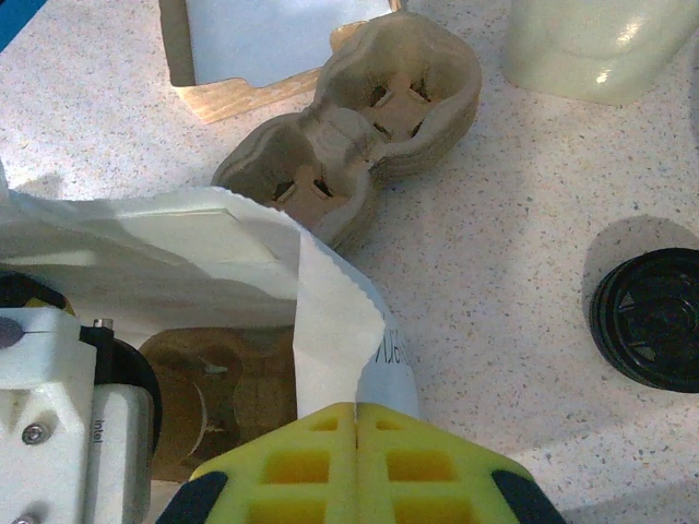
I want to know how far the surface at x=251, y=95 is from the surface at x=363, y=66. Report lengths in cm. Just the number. 12.5
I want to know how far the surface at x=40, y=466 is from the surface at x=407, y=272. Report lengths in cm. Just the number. 27.6
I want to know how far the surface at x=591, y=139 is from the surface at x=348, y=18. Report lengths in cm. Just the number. 25.0
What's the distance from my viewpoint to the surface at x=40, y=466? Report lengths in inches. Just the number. 4.0
